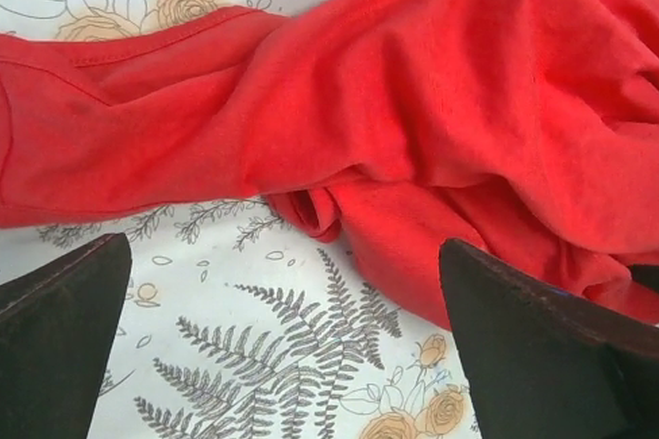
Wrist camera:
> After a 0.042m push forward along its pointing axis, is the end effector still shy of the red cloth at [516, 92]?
yes
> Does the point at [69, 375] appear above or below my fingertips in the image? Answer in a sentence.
In the image, the point at [69, 375] is below the fingertips.
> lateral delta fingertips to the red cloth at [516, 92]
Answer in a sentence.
The left/right displacement of the red cloth at [516, 92] relative to the tool tip is 0.087m to the right.
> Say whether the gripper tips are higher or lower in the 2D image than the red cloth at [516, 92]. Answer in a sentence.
The gripper tips are lower in the 2D image.
